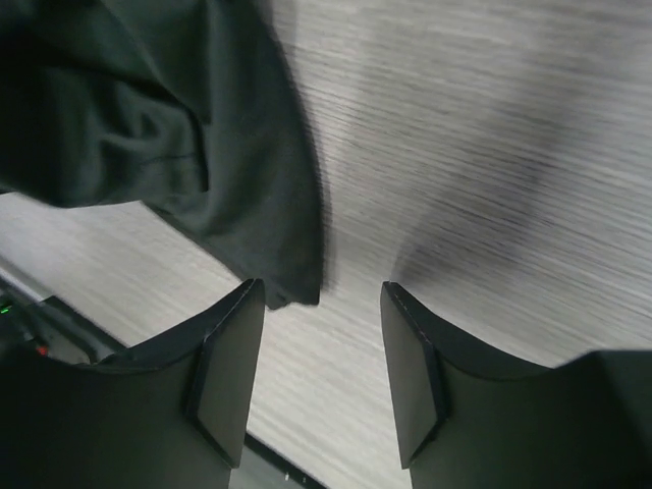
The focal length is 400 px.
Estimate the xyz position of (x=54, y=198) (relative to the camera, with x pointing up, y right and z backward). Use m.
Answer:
(0.019, -0.111, -0.161)

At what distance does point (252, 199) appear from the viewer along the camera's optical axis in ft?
0.517

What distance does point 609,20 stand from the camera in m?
0.092

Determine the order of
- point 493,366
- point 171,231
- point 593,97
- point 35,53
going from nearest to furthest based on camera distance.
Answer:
point 493,366 < point 593,97 < point 35,53 < point 171,231

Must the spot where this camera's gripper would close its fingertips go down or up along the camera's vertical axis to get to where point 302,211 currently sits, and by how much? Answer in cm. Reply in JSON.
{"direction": "up", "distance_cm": 3.0}

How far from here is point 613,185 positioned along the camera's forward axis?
0.105 metres

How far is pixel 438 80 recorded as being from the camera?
0.380 ft

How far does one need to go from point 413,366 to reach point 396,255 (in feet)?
0.194

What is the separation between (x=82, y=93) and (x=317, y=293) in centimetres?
12.5

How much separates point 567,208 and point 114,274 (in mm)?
261

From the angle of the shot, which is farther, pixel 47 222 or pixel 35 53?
pixel 47 222

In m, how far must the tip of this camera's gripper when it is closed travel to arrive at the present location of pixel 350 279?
0.020

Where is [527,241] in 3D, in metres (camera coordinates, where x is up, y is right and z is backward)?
(0.001, 0.062, -0.123)

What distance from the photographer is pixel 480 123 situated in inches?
4.53

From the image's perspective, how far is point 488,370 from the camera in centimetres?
6.9

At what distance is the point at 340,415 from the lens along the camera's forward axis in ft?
0.677

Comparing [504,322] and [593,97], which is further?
[504,322]

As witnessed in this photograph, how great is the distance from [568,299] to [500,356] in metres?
0.059

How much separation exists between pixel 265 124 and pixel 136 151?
0.064 meters

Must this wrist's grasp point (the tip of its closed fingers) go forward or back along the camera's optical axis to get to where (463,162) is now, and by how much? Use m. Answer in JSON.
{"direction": "back", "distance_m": 0.027}

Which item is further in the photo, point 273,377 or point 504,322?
point 273,377

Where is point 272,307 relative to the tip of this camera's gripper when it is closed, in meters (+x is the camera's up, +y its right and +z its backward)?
(-0.012, -0.023, -0.041)

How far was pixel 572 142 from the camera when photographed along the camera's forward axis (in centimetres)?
10.6

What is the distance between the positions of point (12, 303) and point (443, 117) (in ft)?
1.373

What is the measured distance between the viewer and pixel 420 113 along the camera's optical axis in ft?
0.402

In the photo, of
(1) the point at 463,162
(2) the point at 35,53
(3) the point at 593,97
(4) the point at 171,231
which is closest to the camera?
(3) the point at 593,97

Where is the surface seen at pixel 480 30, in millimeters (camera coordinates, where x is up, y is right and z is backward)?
(57, 41, -106)
